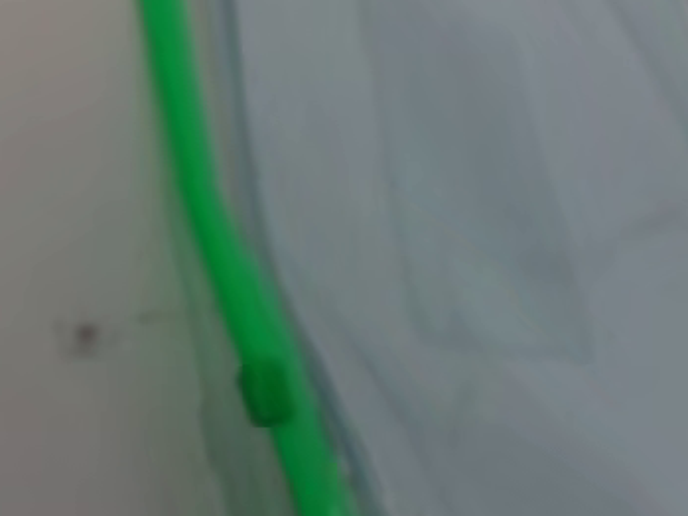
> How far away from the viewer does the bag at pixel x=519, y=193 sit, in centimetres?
It's about 30.8cm away.
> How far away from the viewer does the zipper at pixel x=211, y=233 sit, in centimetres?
It's about 22.9cm away.
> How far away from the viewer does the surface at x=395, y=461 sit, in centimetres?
It's about 24.2cm away.
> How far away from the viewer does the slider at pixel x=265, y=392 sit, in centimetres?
It's about 22.1cm away.
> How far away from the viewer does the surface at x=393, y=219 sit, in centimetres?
It's about 26.9cm away.
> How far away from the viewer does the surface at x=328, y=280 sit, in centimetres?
It's about 24.7cm away.
